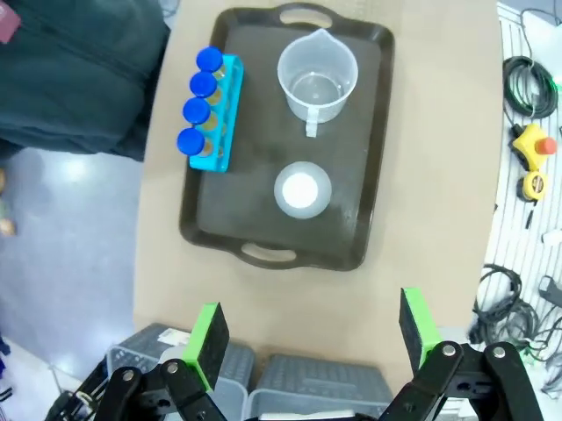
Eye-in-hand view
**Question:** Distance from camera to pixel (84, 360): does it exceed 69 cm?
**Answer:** Yes

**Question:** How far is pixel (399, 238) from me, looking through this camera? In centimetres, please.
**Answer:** Around 47.8 cm

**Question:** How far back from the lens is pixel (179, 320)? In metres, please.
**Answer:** Around 0.522 m

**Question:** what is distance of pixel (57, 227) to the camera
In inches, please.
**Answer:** Around 59.9 in

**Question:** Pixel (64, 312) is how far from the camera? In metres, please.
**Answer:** Around 1.559 m

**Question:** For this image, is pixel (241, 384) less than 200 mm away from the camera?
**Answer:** No

